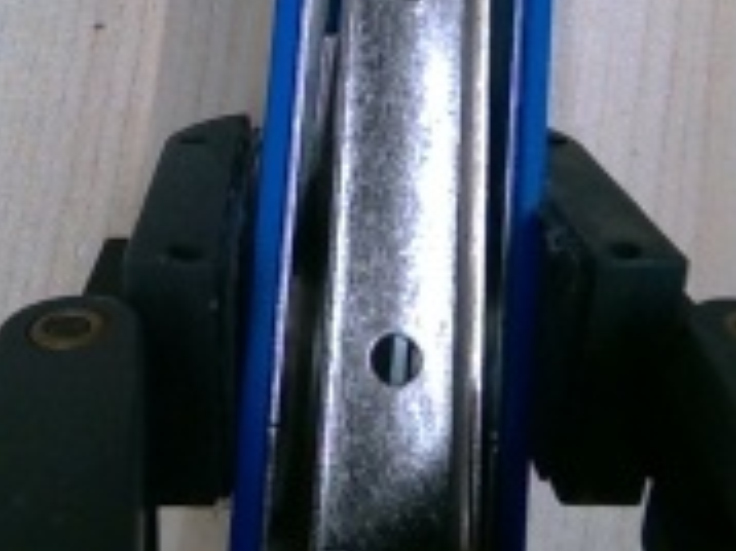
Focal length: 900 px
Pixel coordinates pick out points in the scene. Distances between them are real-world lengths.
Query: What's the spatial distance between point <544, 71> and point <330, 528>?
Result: about 4.1cm
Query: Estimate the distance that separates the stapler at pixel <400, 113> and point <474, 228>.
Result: about 1.1cm
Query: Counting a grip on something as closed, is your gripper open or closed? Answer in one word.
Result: Closed
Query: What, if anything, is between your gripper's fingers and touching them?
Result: A blue and silver metal object
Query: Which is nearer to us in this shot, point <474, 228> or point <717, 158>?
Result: point <474, 228>
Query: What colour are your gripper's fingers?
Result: Black
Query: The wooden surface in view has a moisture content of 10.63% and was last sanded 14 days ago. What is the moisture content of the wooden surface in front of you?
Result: The wooden surface has a moisture content of 10.63%.
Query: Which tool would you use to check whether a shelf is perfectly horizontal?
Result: A spirit level
